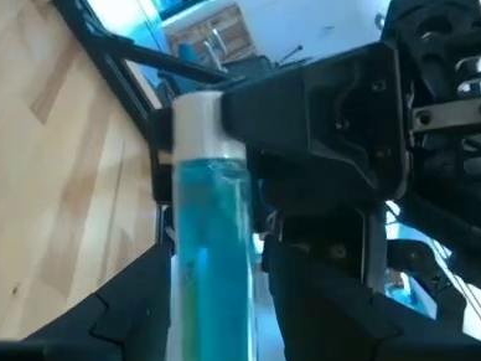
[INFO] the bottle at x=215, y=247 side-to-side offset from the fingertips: left by 0.002 m
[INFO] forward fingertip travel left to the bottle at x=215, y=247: 0.013 m
